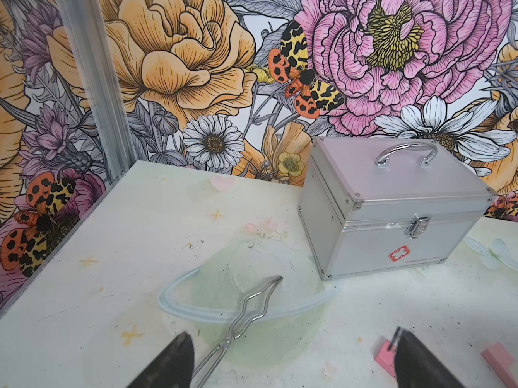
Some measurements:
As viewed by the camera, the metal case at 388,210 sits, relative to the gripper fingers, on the right.
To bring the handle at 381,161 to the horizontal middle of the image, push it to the left.
